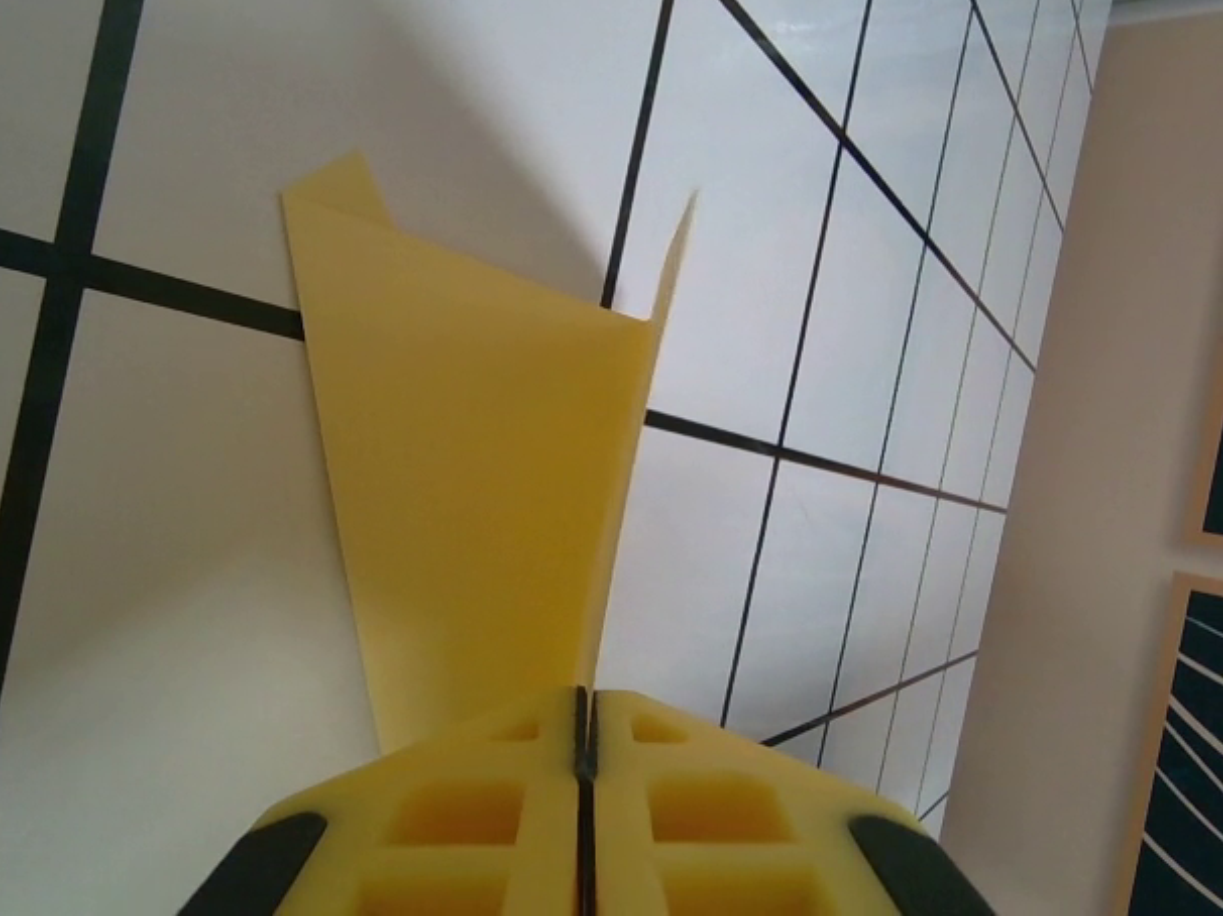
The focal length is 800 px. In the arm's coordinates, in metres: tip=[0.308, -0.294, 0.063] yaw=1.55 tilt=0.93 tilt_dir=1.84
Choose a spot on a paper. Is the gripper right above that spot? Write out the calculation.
Paper: pixel (481, 452)
Spot straight below the gripper: (318, 606)
Gap right in the image ≈ 0.033 m
Gap up in the image ≈ 0.020 m
Image right, in the arm's axes = (cos(yaw), sin(yaw)) = (cos(1.55), sin(1.55)) = (0.021, 1.000)
Image up, in the arm's axes = (-sin(yaw), cos(yaw)) = (-1.000, 0.021)
Move = gap right × image right + gap up × image up = 0.033 × (0.021, 1.000) + 0.020 × (-1.000, 0.021) = (-0.019, 0.033) m
Goal = tip + move = (0.308, -0.294) + (-0.019, 0.033) = (0.289, -0.261) m
Distance to move = √((-0.019)² + 0.033²) = 0.038 m
Lined up (within 0.02 m)? 0.038 ≥ 0.02, so no
